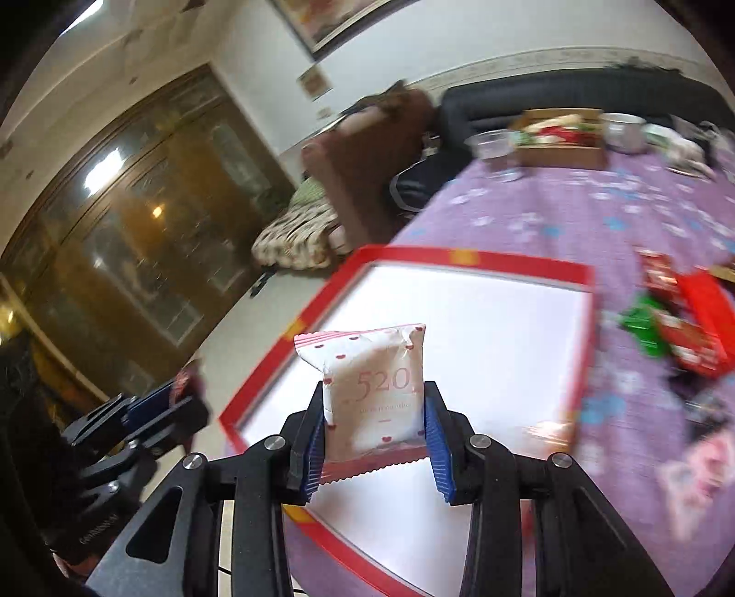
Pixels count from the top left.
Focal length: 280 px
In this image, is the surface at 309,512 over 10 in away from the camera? no
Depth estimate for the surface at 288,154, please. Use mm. It's roughly 2684 mm from the lens.
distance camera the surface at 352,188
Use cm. 124.2 cm or so.
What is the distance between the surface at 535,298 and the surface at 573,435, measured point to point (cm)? Close to 12.1 cm.
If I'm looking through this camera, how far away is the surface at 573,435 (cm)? 12.7 cm.
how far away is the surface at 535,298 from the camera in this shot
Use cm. Estimated at 21.1 cm.
